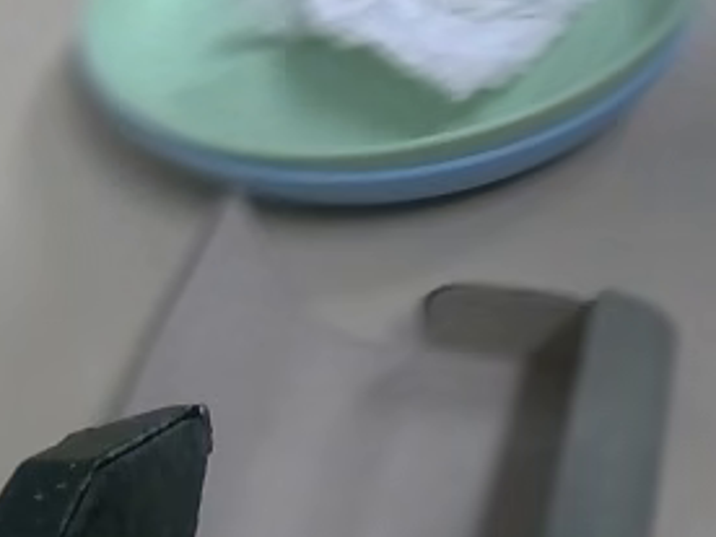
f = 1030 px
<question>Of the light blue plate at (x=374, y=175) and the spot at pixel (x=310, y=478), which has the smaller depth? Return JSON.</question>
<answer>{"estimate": "spot at pixel (x=310, y=478)"}</answer>
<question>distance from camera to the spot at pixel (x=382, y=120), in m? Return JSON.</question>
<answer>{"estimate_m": 0.284}</answer>
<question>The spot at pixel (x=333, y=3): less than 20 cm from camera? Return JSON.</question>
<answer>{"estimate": false}</answer>
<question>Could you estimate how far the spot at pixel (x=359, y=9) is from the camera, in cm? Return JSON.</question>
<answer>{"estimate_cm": 30.2}</answer>
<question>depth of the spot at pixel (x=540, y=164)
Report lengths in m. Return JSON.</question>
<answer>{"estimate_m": 0.266}</answer>
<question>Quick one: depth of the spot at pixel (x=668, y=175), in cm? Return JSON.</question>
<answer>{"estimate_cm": 25.5}</answer>
